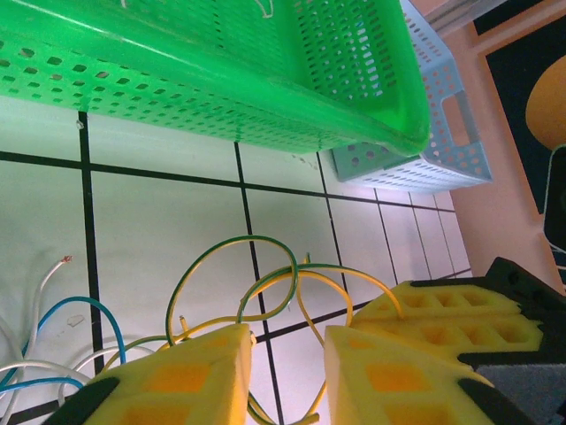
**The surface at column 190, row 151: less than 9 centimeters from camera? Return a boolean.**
False

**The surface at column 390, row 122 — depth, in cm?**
That's 26.2 centimeters.

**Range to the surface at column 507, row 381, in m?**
The camera is 0.102 meters from the surface at column 507, row 381.

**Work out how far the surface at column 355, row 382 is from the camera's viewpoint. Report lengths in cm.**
Depth: 6.4 centimeters.

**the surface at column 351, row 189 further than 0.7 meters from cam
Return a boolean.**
False

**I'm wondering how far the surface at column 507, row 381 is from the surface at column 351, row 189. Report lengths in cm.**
The distance is about 25.9 centimeters.

